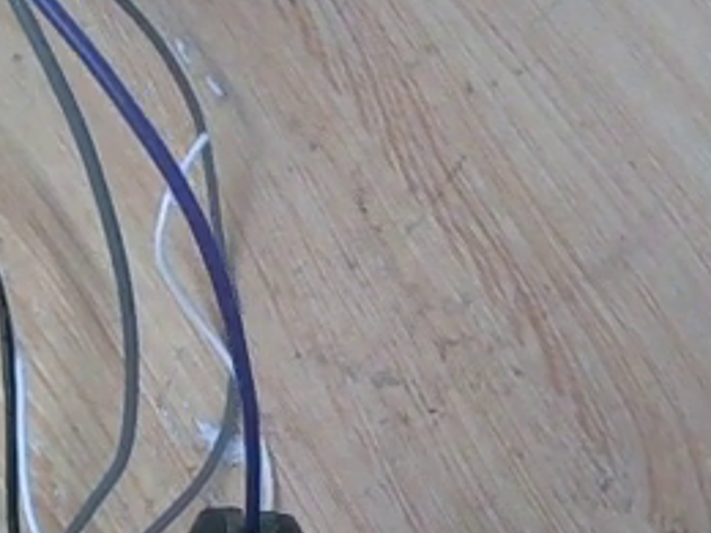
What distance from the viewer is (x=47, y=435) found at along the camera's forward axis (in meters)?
0.25

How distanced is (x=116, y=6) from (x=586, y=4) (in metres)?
0.14

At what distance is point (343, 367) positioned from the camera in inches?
10.70

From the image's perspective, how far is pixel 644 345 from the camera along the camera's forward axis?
0.29 metres

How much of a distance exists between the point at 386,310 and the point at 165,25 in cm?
10.7

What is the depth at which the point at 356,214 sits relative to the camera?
0.29 m

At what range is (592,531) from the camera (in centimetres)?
26.1

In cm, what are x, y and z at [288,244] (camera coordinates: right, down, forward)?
(-1.8, -0.5, 28.7)

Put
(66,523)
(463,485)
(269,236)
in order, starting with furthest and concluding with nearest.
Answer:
(269,236) → (463,485) → (66,523)

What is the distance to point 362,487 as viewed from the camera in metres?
0.26

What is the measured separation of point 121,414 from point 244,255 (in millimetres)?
54

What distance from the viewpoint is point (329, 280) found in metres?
0.28

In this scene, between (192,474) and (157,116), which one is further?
(157,116)

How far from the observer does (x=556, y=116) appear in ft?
1.05

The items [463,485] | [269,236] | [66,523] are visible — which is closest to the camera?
[66,523]

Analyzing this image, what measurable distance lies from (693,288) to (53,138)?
7.00 inches

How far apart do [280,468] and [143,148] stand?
3.81 inches

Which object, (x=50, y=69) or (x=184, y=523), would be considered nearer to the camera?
(x=184, y=523)

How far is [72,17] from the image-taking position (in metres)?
0.31

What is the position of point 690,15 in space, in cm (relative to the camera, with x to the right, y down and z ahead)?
(10.2, -7.6, 34.8)

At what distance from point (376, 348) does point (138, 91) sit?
9.9 cm

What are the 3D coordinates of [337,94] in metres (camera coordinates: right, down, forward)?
(-0.006, -0.048, 0.313)

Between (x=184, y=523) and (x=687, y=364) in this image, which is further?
(x=687, y=364)
